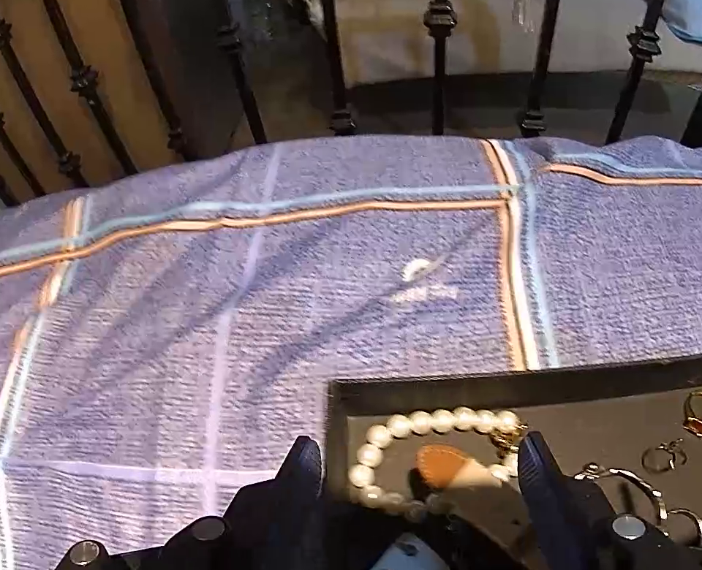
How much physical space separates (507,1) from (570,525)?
1.02 meters

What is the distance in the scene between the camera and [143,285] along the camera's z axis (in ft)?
0.83

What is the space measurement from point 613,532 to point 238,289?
21.6cm

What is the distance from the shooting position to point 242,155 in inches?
12.40

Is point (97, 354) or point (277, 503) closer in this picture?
point (277, 503)

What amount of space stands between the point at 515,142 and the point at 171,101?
437 millimetres

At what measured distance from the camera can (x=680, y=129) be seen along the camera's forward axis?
1.05 m

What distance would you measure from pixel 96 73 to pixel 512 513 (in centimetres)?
64.6

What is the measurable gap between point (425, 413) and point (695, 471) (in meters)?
0.14

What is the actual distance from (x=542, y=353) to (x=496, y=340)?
0.080ft

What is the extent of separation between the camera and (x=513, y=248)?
0.23 metres

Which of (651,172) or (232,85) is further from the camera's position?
(232,85)

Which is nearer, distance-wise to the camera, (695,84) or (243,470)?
(243,470)

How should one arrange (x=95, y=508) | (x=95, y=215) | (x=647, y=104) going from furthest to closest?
(x=647, y=104) → (x=95, y=215) → (x=95, y=508)

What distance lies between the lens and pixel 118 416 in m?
0.21

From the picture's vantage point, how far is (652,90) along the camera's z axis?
3.819ft

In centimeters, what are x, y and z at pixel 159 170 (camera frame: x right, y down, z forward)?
(-14.9, -8.9, 31.5)

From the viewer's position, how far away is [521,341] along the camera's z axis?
20.9cm

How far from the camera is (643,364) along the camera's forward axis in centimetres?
15.0

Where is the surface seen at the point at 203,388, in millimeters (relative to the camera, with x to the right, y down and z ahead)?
(-74, 49, 211)

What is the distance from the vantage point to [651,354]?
0.19 metres

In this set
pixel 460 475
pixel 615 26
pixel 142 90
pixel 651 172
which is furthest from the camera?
pixel 615 26

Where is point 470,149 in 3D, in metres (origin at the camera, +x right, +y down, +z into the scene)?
(0.082, -0.098, 0.302)
